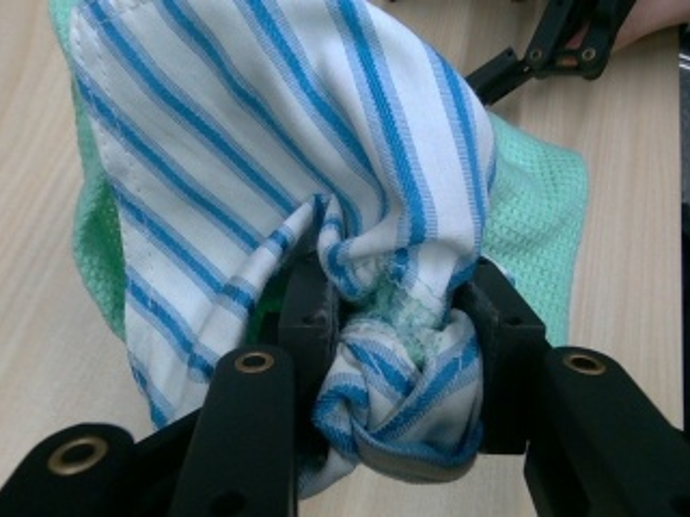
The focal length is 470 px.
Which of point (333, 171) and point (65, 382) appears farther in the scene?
point (65, 382)

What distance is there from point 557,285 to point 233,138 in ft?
0.276

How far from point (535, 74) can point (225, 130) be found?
0.184 meters

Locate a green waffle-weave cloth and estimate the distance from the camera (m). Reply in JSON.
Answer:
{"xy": [535, 216], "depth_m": 0.113}

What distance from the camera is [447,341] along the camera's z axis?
8.3 cm

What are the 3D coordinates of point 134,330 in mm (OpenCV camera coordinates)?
(-42, 14, 93)

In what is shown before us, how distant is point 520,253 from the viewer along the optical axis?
0.376 feet

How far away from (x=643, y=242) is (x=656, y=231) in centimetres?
1.1

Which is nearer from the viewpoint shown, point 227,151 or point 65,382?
point 227,151

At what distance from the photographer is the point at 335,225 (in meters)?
0.095

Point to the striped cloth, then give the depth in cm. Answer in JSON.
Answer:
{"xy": [324, 162], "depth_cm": 9.1}

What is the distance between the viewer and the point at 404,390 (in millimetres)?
78

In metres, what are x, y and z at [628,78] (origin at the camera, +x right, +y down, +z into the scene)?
(0.169, -0.108, 0.276)

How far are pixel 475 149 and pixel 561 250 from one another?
0.050 meters

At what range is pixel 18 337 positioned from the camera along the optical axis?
18.9 centimetres

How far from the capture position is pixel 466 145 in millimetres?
85

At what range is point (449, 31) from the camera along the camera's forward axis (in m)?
0.271

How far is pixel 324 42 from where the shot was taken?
0.268 feet

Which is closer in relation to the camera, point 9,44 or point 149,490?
point 149,490
